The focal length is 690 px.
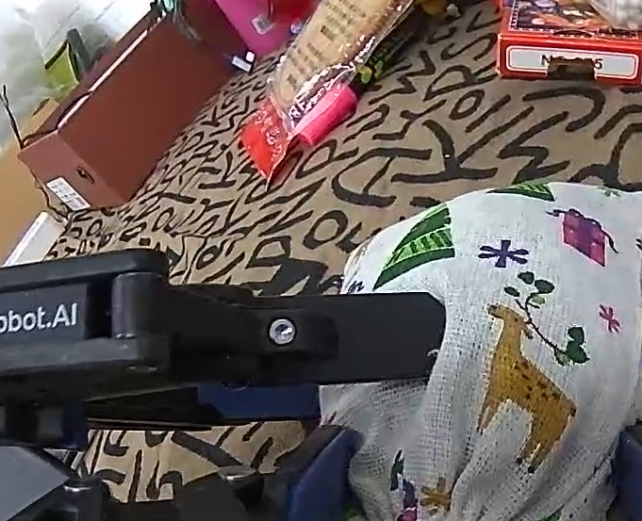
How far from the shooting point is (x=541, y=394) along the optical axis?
0.399 ft

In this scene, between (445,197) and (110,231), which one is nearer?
(445,197)

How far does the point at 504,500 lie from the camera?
119 millimetres

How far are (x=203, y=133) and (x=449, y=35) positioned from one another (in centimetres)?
31.5

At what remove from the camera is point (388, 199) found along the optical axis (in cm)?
32.6

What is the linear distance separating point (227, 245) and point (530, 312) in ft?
0.998

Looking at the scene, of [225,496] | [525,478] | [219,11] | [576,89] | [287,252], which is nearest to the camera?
[225,496]

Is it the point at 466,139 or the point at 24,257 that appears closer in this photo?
the point at 466,139

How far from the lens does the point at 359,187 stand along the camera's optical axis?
1.157ft

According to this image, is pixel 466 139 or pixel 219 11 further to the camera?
pixel 219 11

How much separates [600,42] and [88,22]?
1095 millimetres

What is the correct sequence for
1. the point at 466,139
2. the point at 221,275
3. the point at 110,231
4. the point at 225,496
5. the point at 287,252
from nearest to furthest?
1. the point at 225,496
2. the point at 466,139
3. the point at 287,252
4. the point at 221,275
5. the point at 110,231

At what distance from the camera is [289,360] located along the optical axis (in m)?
0.141

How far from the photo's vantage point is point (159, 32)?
0.728 metres

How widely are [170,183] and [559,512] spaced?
1.816ft

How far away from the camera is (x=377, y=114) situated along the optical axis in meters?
0.396

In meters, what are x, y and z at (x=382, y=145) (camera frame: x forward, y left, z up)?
(0.369, -0.031, 0.060)

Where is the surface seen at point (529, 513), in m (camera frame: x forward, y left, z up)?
(0.120, -0.037, -0.047)

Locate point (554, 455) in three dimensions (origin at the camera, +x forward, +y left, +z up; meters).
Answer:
(0.120, -0.041, -0.036)

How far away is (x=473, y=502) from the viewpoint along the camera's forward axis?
0.392 ft

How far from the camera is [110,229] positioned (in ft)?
2.237

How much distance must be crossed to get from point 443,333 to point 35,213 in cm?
96.4

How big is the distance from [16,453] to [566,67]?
25.0 cm
